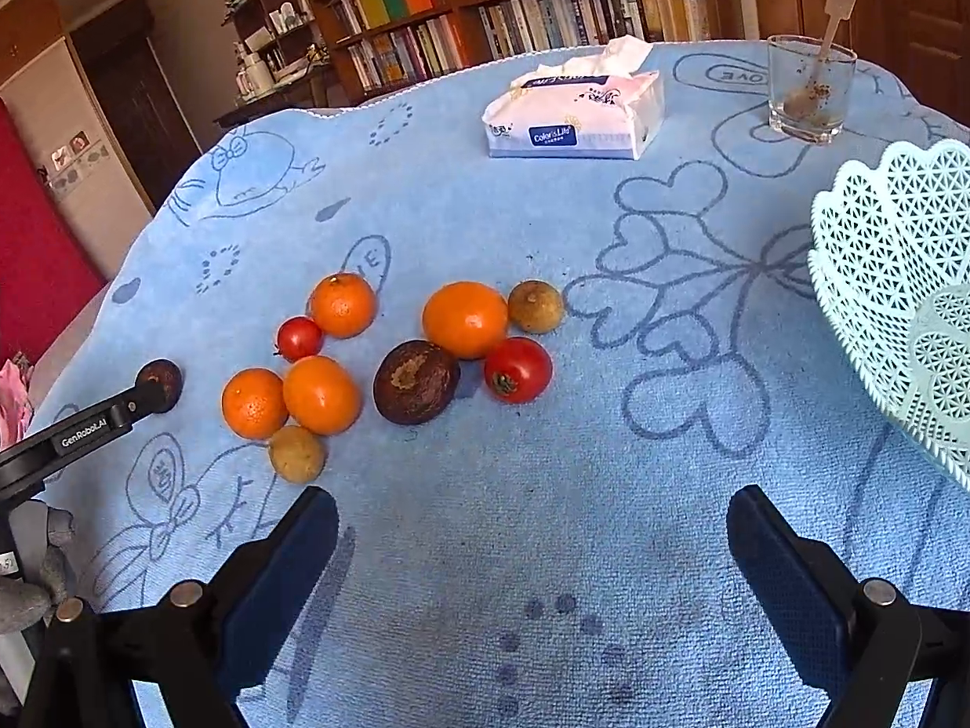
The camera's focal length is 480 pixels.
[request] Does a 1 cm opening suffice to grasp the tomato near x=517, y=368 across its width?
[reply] no
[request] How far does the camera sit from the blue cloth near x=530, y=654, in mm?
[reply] 137 mm
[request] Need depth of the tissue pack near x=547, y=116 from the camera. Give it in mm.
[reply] 324 mm
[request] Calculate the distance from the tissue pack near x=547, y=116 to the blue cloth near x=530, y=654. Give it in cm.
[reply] 33 cm
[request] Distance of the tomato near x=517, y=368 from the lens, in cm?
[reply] 20 cm
